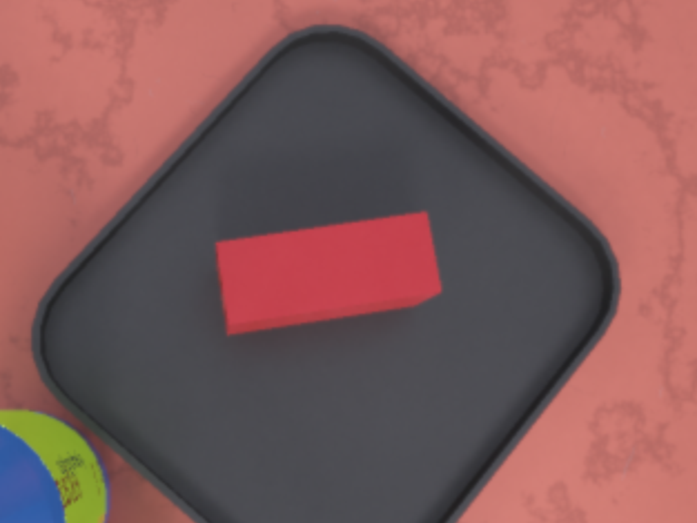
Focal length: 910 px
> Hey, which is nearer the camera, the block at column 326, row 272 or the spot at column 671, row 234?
The block at column 326, row 272.
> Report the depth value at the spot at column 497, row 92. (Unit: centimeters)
~38 cm.
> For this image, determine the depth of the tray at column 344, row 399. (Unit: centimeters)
~35 cm.
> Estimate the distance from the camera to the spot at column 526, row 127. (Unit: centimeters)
~38 cm.
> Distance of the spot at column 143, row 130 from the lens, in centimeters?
~36 cm.
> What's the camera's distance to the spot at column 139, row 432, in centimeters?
~34 cm.
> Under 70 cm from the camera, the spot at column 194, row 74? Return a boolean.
True
